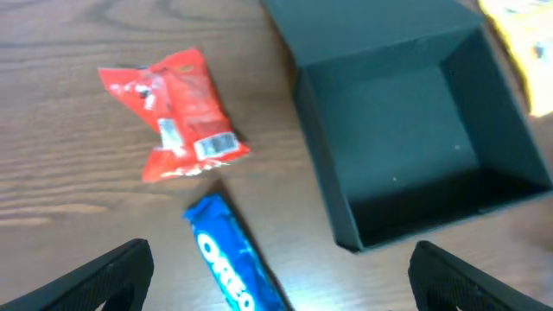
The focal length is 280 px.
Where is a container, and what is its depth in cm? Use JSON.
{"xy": [425, 154], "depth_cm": 33.6}
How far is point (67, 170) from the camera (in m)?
0.319
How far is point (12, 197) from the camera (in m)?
0.311
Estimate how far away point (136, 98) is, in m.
0.293
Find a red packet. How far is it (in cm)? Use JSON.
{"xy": [168, 92], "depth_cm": 29.7}
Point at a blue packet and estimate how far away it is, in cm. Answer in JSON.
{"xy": [248, 288], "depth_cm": 26.5}
